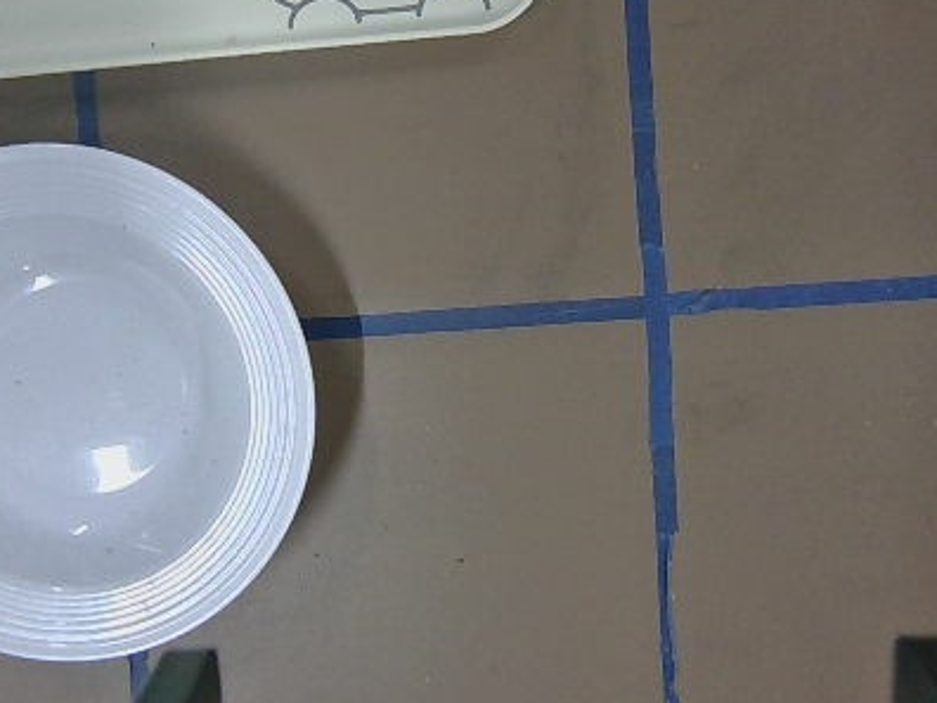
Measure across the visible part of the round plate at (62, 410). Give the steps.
True size ~ 22.1 cm
Opposite edges: (57, 145), (57, 659)
Size in pixels = 659 - 145 = 514 px
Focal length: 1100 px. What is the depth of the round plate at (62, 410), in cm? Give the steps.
Distance = focal length * true size / size in pixels = 1100 * 22.1 / 514 = 47.3 cm
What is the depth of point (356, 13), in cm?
47.3
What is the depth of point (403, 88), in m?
0.478
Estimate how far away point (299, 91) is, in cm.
48.1
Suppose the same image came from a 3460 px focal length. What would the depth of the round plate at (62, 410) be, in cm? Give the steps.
Distance = focal length * true size / size in pixels = 3460 * 22.1 / 514 = 148.8 cm
